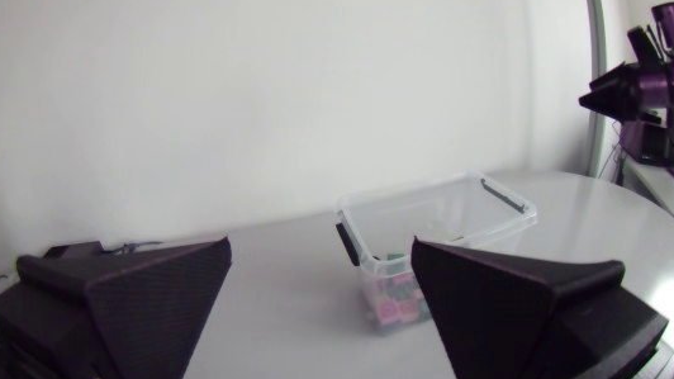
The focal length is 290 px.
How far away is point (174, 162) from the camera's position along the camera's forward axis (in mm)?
639

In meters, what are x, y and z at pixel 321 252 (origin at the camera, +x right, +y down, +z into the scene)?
(-0.034, 0.142, 0.632)

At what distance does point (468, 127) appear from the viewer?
0.821 meters

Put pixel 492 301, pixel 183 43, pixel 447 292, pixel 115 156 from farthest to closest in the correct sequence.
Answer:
pixel 115 156
pixel 183 43
pixel 447 292
pixel 492 301

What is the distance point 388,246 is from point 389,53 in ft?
1.574

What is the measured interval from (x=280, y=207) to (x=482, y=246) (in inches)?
21.52

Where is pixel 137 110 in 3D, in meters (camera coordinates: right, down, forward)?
(-0.488, -0.187, 0.562)

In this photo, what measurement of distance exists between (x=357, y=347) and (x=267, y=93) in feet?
1.857

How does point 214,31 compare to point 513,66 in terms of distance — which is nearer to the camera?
point 214,31

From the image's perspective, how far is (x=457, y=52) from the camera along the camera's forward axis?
717 millimetres

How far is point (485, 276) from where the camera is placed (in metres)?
0.069

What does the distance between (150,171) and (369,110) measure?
0.596 m

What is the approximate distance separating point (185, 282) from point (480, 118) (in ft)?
3.078

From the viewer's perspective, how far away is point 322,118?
697 mm

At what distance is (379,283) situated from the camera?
34.2 cm

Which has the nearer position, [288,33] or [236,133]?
[288,33]

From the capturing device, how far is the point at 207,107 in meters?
0.611

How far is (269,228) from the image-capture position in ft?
2.436

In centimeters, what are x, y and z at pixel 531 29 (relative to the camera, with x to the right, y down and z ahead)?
(72.2, -56.1, 74.7)

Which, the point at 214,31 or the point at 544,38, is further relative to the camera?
the point at 544,38

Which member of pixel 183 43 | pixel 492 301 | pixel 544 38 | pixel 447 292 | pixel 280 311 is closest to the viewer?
pixel 492 301

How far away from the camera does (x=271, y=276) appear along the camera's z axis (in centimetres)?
56.6

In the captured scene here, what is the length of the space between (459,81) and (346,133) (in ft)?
1.251
